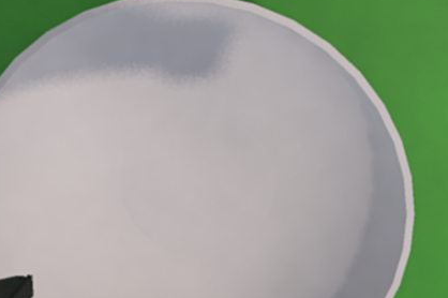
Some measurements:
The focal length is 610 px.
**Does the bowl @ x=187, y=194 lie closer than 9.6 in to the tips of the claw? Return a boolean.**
true

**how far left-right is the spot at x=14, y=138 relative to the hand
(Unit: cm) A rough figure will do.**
Roughly 11 cm to the left.

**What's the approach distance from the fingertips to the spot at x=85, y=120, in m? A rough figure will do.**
About 0.15 m, forward only.

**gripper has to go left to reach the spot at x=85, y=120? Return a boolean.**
true

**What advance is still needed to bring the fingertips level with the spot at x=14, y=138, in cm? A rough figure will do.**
Approximately 13 cm.

